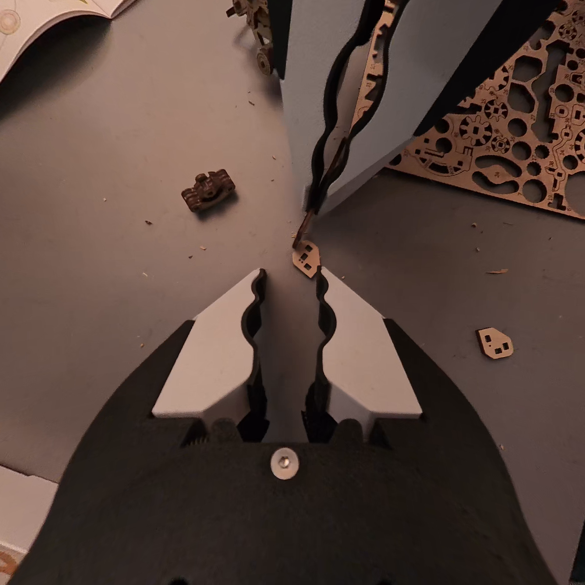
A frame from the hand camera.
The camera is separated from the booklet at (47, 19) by 5.9 inches.
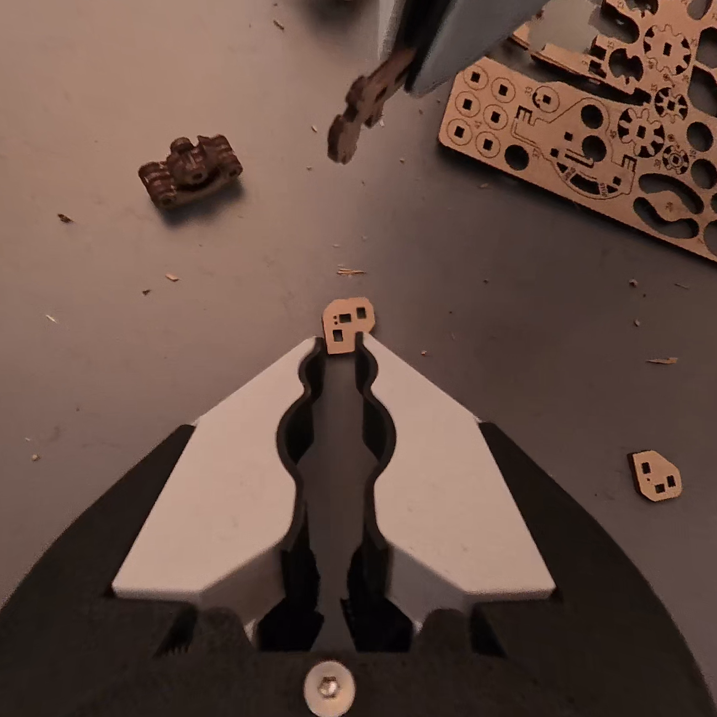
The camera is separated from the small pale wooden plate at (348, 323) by 6.2 inches.
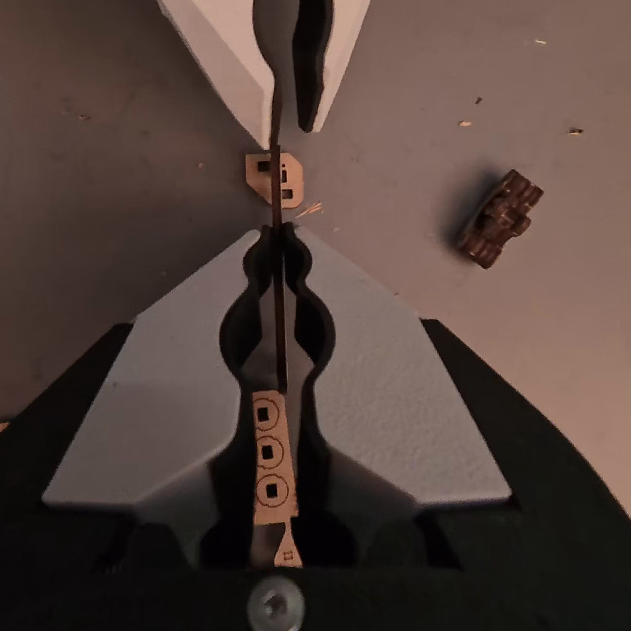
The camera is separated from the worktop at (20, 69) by 5.9 inches.
